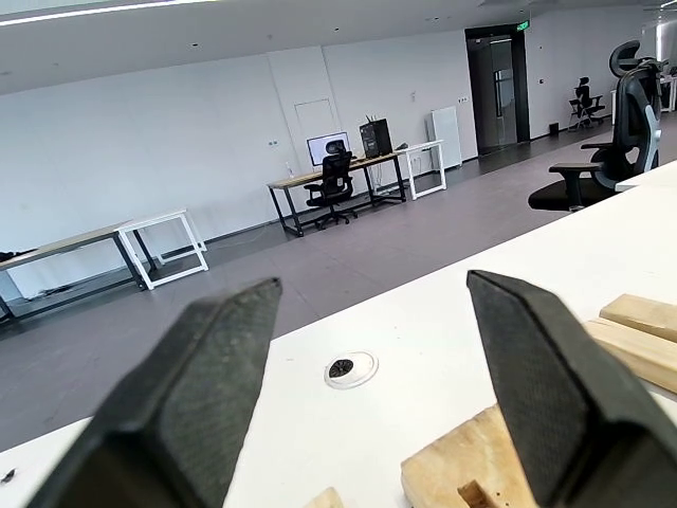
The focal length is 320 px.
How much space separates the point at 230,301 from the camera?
71 millimetres

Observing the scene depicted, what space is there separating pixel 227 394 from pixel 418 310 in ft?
1.323

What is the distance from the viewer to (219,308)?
0.068 metres

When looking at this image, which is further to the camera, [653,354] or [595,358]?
[653,354]

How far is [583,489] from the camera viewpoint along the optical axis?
0.178ft

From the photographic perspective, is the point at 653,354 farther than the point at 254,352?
Yes

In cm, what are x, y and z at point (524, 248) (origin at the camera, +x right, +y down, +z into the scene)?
(30.4, -4.0, 55.5)

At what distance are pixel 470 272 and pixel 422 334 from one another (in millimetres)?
318

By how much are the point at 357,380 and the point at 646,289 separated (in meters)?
0.356

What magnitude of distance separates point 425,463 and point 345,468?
0.073 meters

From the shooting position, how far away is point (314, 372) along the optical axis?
0.378 meters

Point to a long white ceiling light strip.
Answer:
(107,10)

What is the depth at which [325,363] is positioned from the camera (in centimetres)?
38.8

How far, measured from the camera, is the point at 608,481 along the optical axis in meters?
0.050

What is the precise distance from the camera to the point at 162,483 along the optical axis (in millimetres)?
52

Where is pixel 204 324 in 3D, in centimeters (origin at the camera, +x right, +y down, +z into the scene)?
(-2.9, 1.1, 6.4)

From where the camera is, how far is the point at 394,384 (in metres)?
0.334

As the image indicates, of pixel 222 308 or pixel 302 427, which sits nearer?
pixel 222 308
